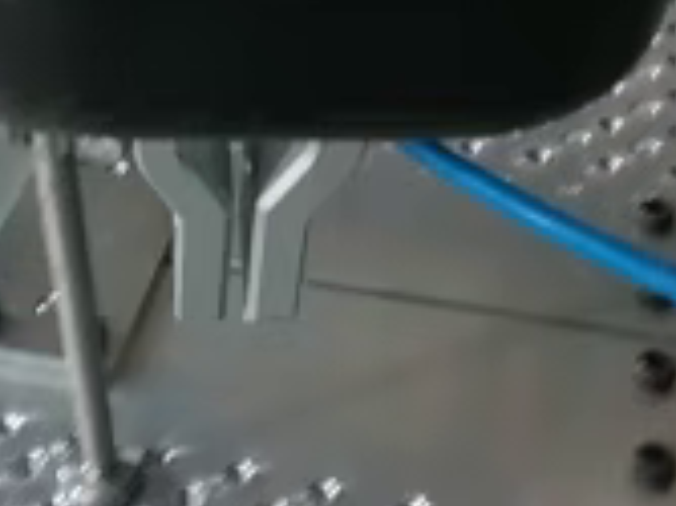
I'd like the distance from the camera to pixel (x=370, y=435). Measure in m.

about 0.305 m

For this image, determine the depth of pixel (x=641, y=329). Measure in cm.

about 33.5 cm

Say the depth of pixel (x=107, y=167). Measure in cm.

about 37.1 cm

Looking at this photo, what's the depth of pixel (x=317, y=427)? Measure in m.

about 0.305 m

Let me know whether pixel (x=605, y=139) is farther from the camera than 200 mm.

yes

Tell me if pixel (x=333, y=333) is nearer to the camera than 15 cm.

no

